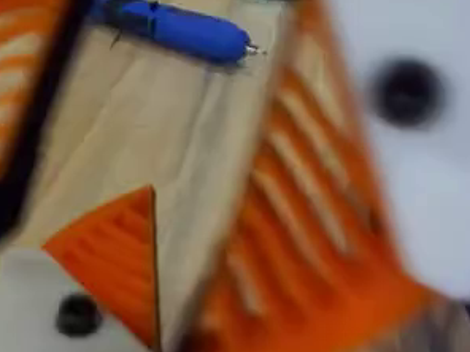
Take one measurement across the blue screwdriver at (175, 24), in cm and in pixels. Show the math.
Physical size ≈ 4.3 cm
Edge pixels: (169, 48), (180, 10)
Size in the image = √((180 - 169)² + (48 - 10)²) = 40 px
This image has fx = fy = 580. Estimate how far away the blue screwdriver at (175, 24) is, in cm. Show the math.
Distance from the camera = focal length · physical size / size in the image = 580 · 4.3 / 40 = 62.4 cm
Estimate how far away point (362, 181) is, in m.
0.11
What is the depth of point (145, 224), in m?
0.15
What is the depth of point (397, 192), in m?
0.10
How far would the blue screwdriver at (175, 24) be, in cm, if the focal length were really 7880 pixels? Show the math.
Distance from the camera = focal length · physical size / size in the image = 7880 · 4.3 / 40 = 847.1 cm
